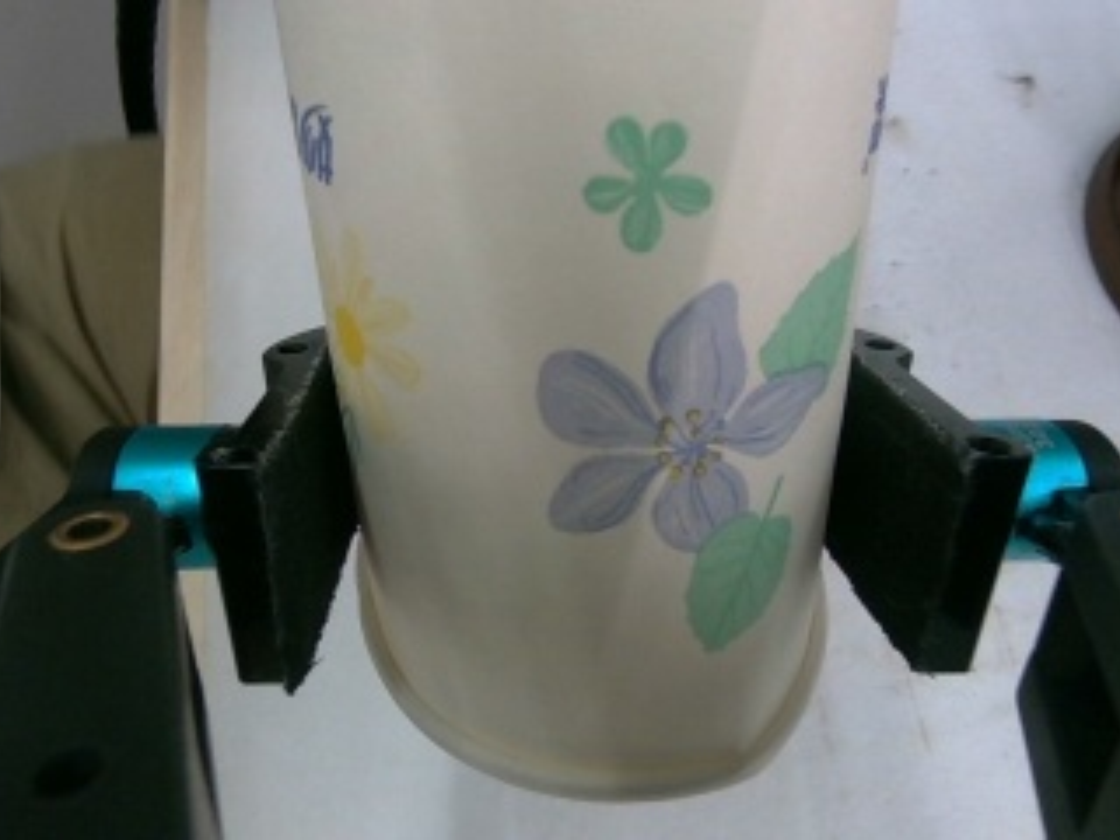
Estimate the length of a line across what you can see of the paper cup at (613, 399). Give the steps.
Physical span ≈ 5.5 cm
Opposite edges: (344, 399), (841, 399)
Span in pixels = 841 − 344 = 497 px
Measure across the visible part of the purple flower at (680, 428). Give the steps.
Physical span ≈ 2.9 cm
Opposite edges: (564, 478), (821, 368)
Span in pixels = √((821 − 564)² + (478 − 368)²) = 280 px
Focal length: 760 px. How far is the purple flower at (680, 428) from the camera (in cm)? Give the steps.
Depth = focal length × physical span ÷ span in pixels = 760 × 2.9 ÷ 280 = 7.9 cm
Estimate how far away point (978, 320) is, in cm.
21.4
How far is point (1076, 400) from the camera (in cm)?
20.7
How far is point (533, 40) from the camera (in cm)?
6.0
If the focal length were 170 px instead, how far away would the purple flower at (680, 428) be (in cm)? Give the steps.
Depth = focal length × physical span ÷ span in pixels = 170 × 2.9 ÷ 280 = 1.8 cm
